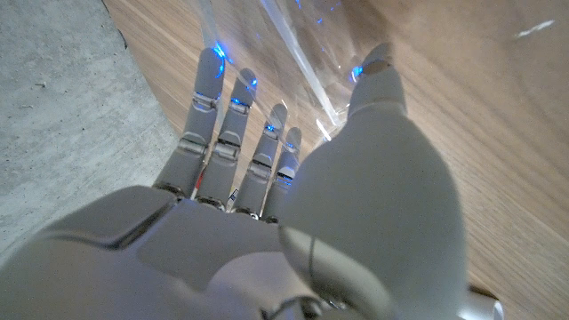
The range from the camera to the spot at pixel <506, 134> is 11.6 centimetres.
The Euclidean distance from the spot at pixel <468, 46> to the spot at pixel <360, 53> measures 5.2 centimetres.
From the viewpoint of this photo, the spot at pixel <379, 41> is 12.0 centimetres away.
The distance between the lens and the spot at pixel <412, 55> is 11.5 centimetres.
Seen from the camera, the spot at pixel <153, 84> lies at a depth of 43.1 centimetres.
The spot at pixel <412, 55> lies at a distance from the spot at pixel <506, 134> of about 7.1 centimetres.
